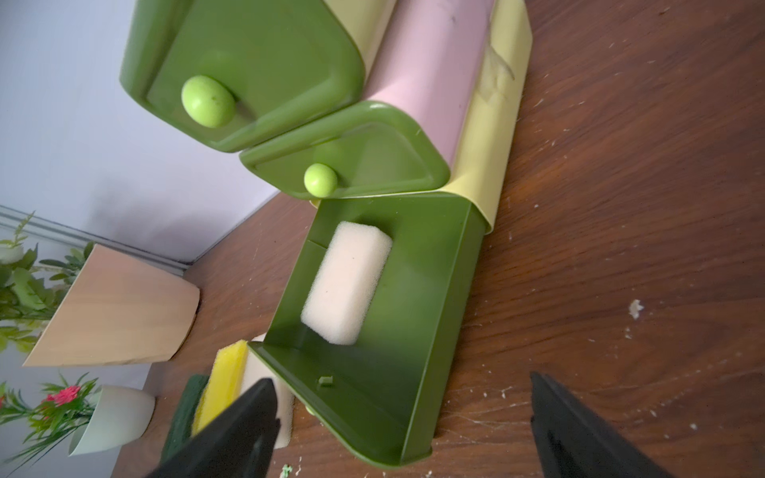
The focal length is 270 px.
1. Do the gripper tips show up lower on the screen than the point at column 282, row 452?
No.
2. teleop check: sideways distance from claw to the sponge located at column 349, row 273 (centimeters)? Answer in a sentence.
The sideways correction needed to align the end effector with the sponge located at column 349, row 273 is 4.7 cm left.
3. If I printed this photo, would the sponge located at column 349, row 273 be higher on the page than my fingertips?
Yes.
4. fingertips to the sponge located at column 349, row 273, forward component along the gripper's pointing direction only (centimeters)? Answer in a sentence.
Looking down the gripper's axis, the fingertips are behind the sponge located at column 349, row 273 by 17.5 cm.
